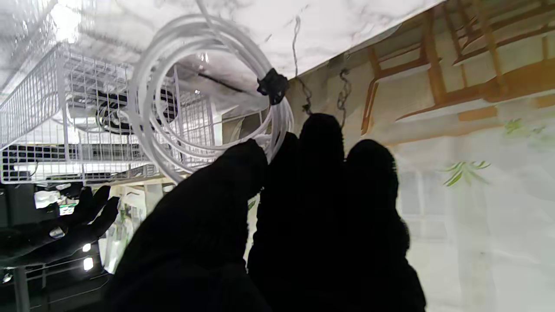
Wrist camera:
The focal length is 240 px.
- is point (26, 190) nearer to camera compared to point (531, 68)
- No.
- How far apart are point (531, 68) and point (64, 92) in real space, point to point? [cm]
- 72.2 cm.
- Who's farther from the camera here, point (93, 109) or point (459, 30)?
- Point (459, 30).
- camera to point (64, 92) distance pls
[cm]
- 26.8 cm.
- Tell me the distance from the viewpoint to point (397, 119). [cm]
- 56.8 cm.
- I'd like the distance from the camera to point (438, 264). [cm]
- 47.1 cm.
